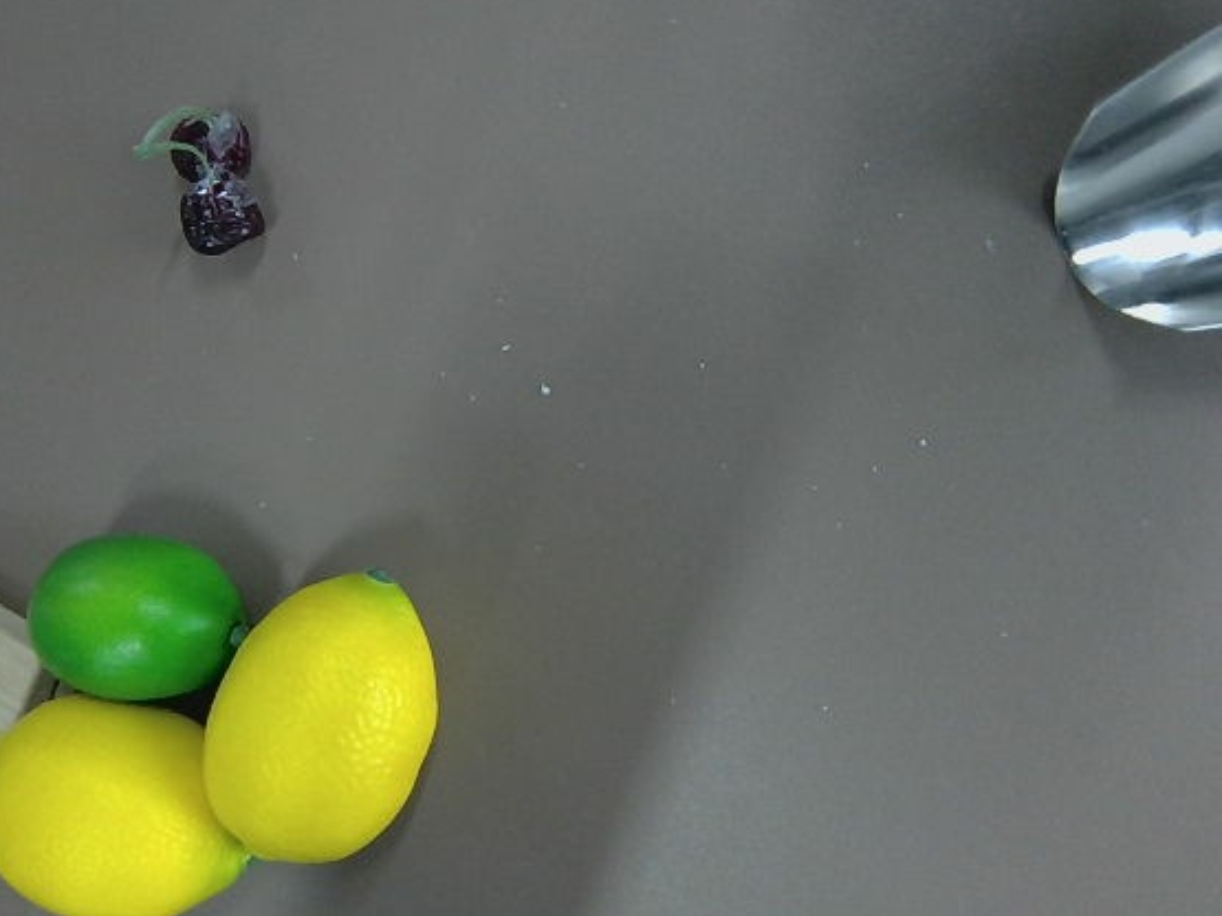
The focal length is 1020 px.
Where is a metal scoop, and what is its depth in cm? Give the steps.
Pixel: (1141, 175)
Endpoints: (1138, 78), (1138, 318)
Size in pixels = 318 - 78 = 240 px
Physical size ~ 6.8 cm
Distance from the camera = focal length * physical size / size in pixels = 1020 * 6.8 / 240 = 28.9 cm
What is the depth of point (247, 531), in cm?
35.6
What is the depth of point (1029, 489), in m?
0.302
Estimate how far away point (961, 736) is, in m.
0.304
